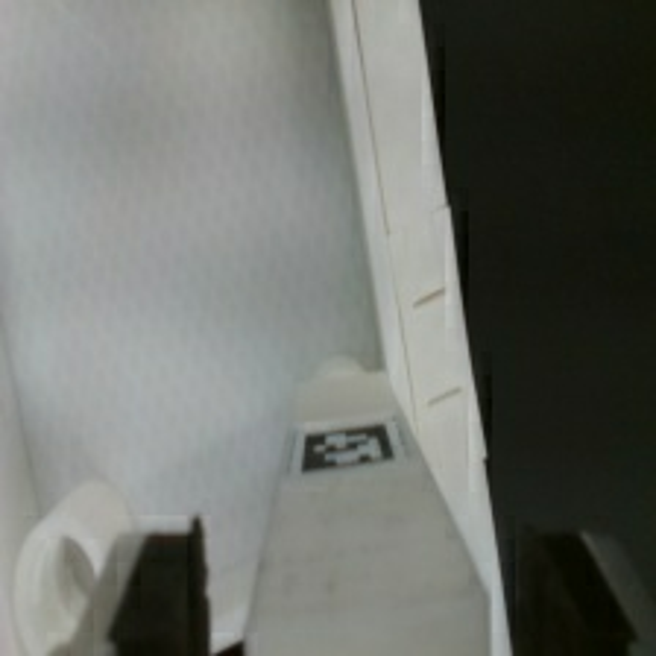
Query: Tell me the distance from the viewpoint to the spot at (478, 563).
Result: The z-distance from the camera to the spot at (478, 563) is 6.4 in.
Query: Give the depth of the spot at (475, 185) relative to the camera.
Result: The range from the camera to the spot at (475, 185) is 7.2 in.
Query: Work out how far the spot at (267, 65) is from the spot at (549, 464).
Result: In the real scene, the spot at (267, 65) and the spot at (549, 464) are separated by 5.6 in, point to point.
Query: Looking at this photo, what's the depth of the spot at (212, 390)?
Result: The picture puts the spot at (212, 390) at a depth of 7.2 in.
